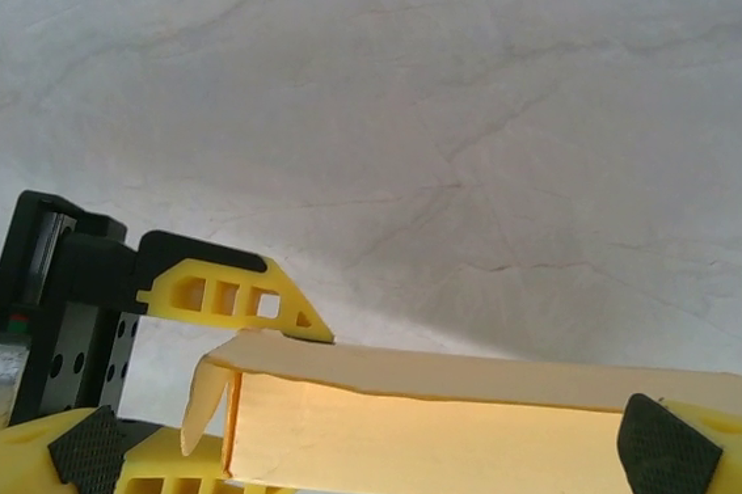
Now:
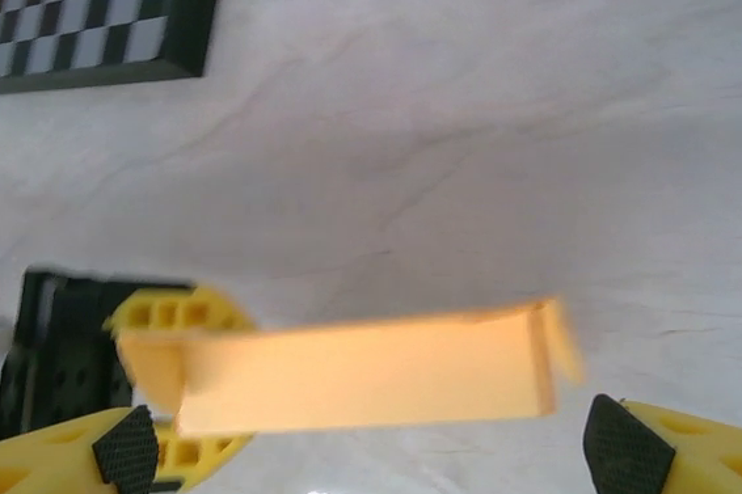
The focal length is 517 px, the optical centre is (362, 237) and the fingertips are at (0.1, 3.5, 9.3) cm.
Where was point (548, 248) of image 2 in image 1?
[661, 197]
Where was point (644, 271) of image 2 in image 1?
out of view
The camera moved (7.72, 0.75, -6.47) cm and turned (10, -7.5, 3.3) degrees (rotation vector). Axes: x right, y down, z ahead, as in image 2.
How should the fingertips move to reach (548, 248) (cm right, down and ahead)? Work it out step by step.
In image 1: (661, 197)
Lens distortion: small
Corrected for the turn = (661, 197) rotated by (-10, 7.5, -3.3) degrees = (758, 267)
Shift in x = 758 - 548 = 210 px
Pixels from centre = 758 - 362 = 396 px
Depth = (focal length * move right - pixels from centre * move ahead) / shift = (517 * 7.72 - 396 * (-6.47)) / 210 = (3991.24 - (-2562.12)) / 210 = 6553.36 / 210 = 31.2 cm
Right of the camera = (x - centre x) * depth / focal length = (548 - 362) * 31.2 / 517 = 11.2 cm
Down from the camera = (y - centre y) * depth / focal length = (248 - 237) * 31.2 / 517 = 0.7 cm
Offset = (right, down, depth) - fingertips = (11.2, 0.7, 31.2) - (0.1, 3.5, 9.3) = (11.1, -2.8, 21.9) cm
Is that point where the fingertips would close? no
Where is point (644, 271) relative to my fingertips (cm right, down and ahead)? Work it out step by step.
In image 1: out of view, so can't triangulate
Depth ~ 28.7 cm
Right of the camera = (x - centre x) * depth / focal length = (644 - 362) * 28.7 / 517 = 15.7 cm
Down from the camera = (y - centre y) * depth / focal length = (271 - 237) * 28.7 / 517 = 1.9 cm
Offset = (right, down, depth) - fingertips = (15.7, 1.9, 28.7) - (0.1, 3.5, 9.3) = (15.6, -1.6, 19.4) cm
Is that point where the fingertips would close? no
